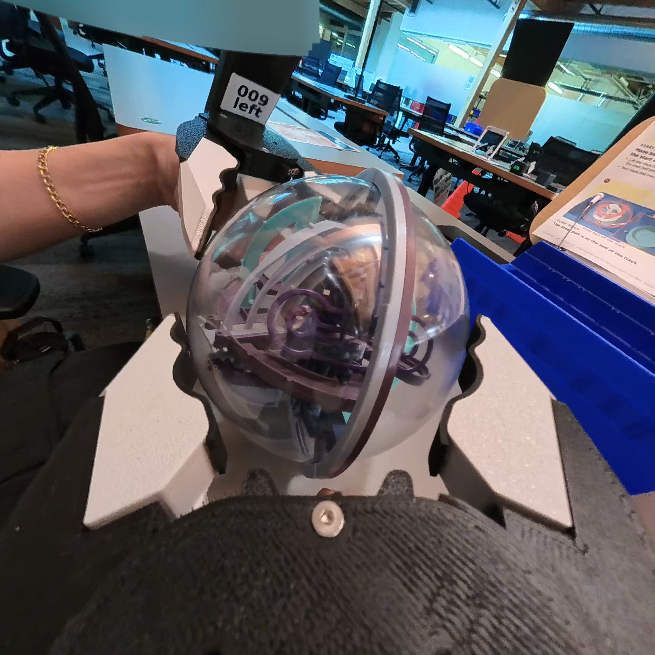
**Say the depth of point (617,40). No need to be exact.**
180 in

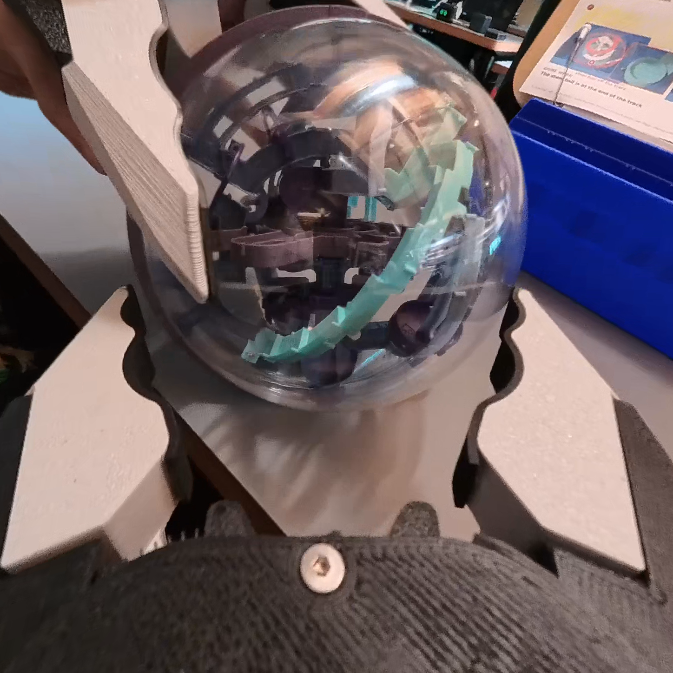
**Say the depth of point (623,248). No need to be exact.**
12 in

